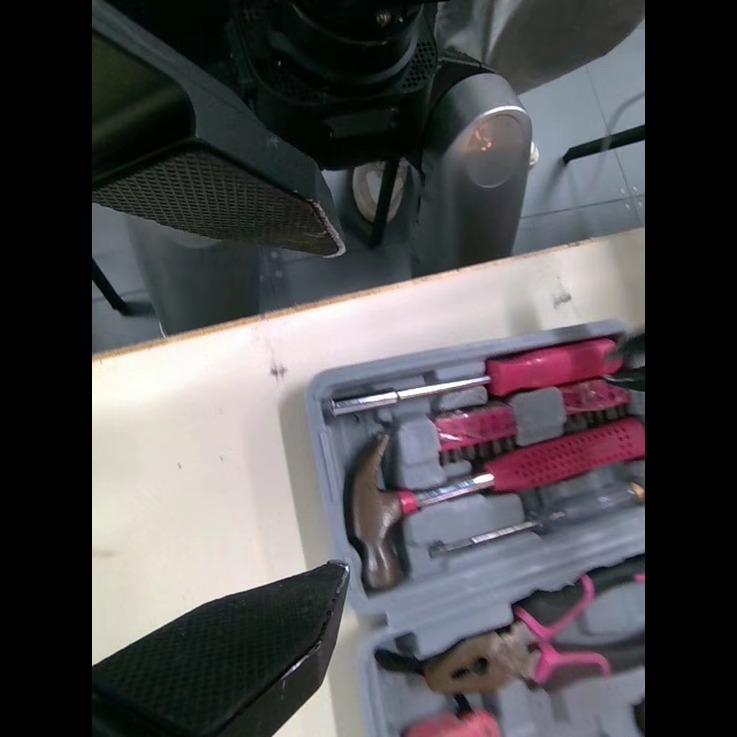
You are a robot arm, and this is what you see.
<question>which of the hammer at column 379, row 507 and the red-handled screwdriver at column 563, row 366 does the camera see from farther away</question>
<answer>the red-handled screwdriver</answer>
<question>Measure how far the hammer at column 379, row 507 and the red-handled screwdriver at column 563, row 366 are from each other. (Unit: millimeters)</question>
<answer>132 millimetres</answer>
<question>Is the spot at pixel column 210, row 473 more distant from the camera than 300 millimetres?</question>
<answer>no</answer>
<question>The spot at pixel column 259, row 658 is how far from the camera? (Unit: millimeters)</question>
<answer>70 millimetres</answer>
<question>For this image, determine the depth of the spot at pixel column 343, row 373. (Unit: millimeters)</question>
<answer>226 millimetres</answer>
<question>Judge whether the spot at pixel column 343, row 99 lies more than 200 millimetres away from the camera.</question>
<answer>yes</answer>
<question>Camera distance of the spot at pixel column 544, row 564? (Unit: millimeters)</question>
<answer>242 millimetres</answer>
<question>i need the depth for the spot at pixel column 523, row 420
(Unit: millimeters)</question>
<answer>247 millimetres</answer>
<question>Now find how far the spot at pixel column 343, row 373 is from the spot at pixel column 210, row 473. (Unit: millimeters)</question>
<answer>81 millimetres</answer>
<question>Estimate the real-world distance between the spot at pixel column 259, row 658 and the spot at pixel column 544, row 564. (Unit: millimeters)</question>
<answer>214 millimetres</answer>
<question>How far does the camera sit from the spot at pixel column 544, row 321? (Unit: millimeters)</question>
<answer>273 millimetres</answer>
